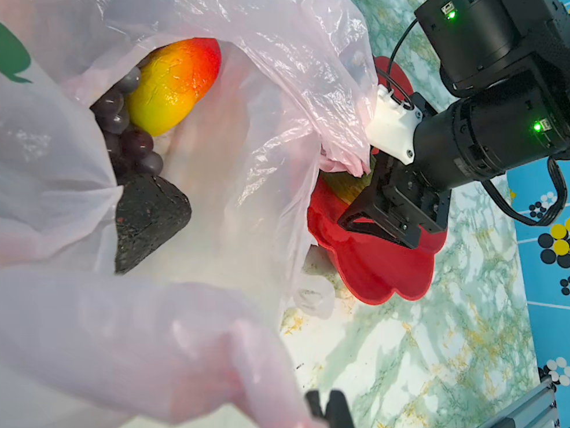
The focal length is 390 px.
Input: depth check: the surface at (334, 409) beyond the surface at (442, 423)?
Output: no
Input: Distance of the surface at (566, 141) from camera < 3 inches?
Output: no
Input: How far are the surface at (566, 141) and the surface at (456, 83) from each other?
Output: 2.9 inches
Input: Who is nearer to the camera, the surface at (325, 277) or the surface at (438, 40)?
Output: the surface at (438, 40)
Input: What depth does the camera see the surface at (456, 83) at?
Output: 9.6 inches
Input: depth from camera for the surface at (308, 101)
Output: 9.5 inches
